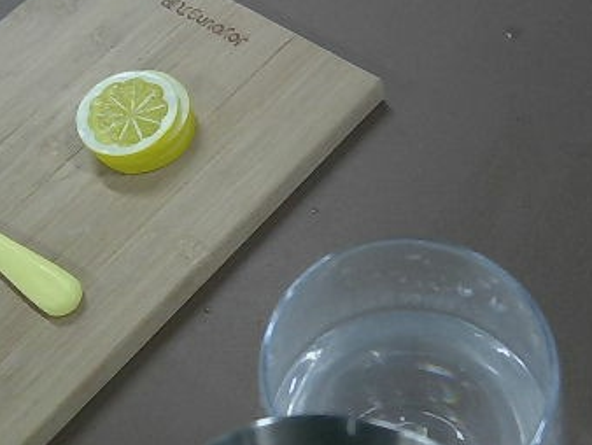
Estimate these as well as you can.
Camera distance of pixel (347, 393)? 20.8 cm.
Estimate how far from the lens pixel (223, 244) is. 41.4 cm.
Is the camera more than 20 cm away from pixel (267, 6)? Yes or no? Yes.
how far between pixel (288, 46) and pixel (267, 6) 5.6 cm.
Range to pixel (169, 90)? 44.3 cm.
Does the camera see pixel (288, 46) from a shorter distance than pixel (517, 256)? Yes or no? No.
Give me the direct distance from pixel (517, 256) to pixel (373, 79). 12.7 cm.
